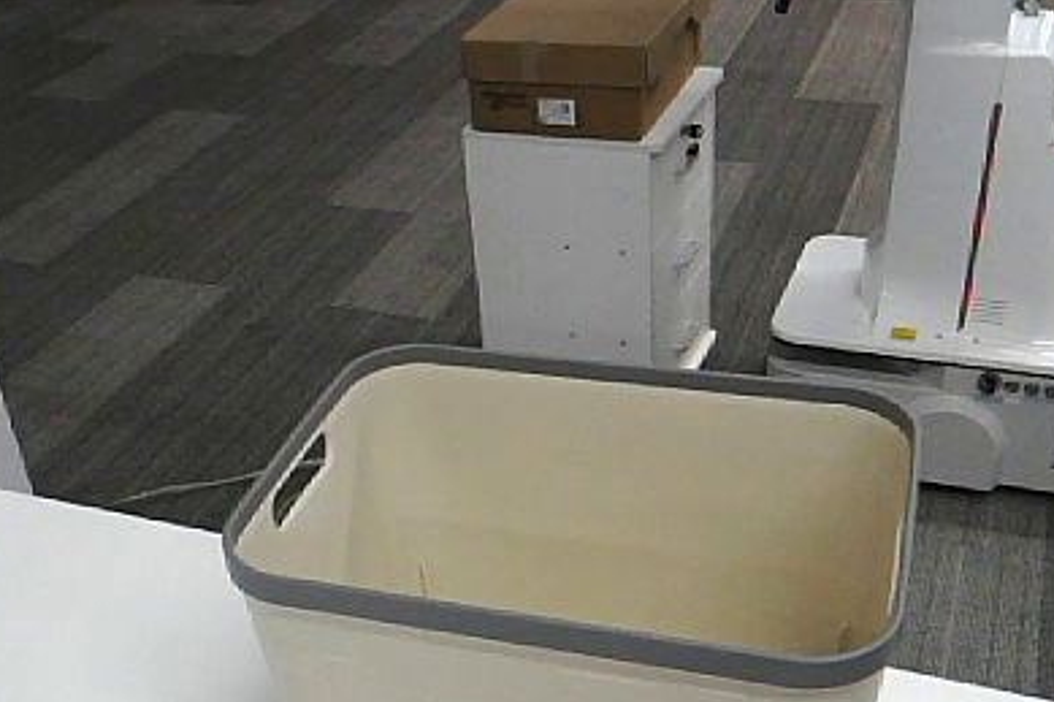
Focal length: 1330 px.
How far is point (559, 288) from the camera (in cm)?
235.7
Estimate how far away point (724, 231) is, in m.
3.177
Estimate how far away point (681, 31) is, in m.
2.171
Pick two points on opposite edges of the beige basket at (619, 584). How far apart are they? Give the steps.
Real span ≈ 34.3 cm
Edge pixels: (225, 535), (878, 666)
Span in pixels = √((878 - 225)² + (666 - 535)²) = 666 px
